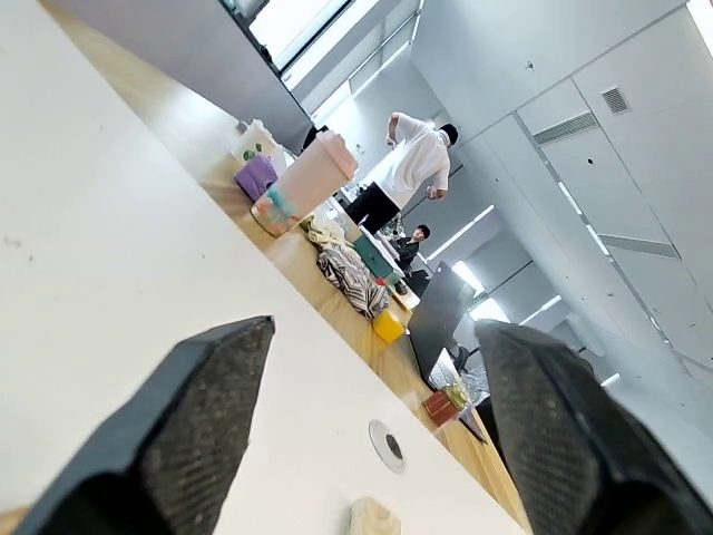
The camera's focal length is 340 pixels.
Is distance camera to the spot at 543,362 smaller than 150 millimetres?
yes

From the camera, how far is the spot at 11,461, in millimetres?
112 millimetres

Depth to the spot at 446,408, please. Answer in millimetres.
590 millimetres

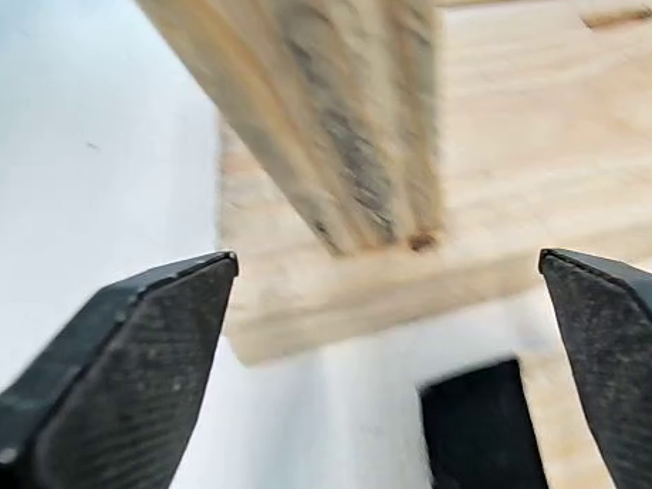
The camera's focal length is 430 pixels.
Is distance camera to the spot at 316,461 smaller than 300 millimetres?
yes

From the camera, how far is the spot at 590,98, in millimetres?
167 millimetres

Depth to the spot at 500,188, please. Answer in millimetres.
143 millimetres

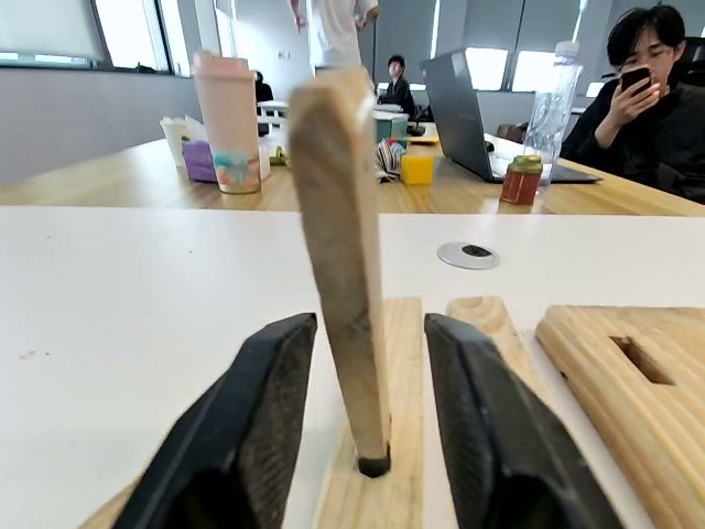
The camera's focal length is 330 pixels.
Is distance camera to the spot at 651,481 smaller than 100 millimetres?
no

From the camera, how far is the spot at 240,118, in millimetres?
479 millimetres

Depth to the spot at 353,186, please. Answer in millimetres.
62 millimetres

